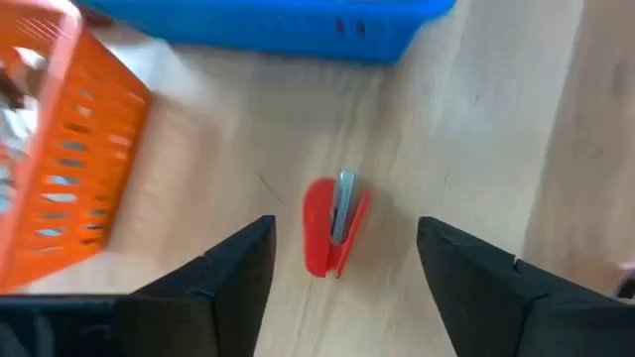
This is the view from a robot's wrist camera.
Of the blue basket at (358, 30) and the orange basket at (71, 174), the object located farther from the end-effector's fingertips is the orange basket.
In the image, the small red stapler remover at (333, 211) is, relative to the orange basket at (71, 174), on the right.
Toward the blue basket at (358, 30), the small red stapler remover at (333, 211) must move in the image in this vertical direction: up.
